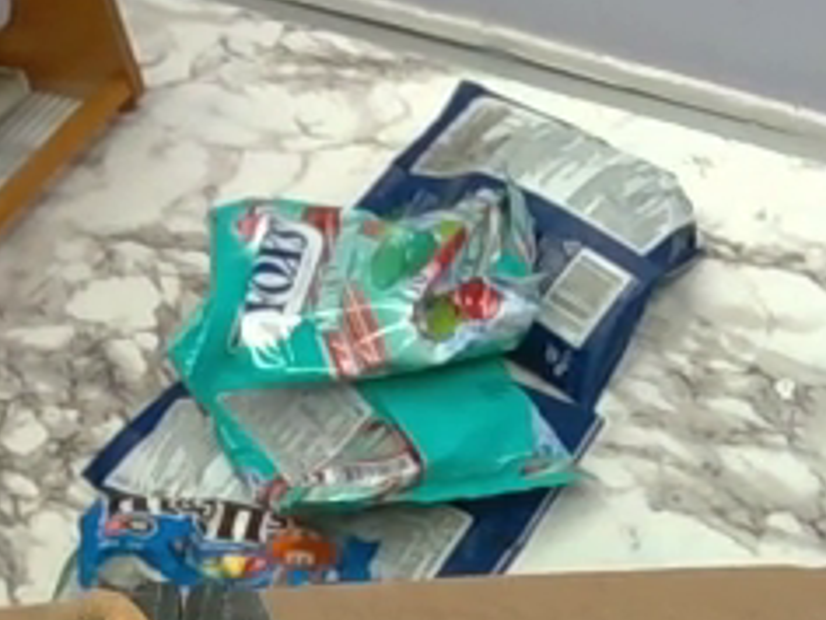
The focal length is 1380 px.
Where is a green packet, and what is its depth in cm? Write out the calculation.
Position in the image: (327, 292)
Edges: (209, 298), (537, 270)
Apparent size = √((537 - 209)² + (298 - 270)²) = 329 px
Real size ≈ 14.2 cm
Depth = focal length × real size / apparent size = 1380 × 14.2 / 329 = 59.6 cm
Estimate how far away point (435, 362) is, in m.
0.56
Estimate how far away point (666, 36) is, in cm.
75.1
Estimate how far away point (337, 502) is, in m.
0.55
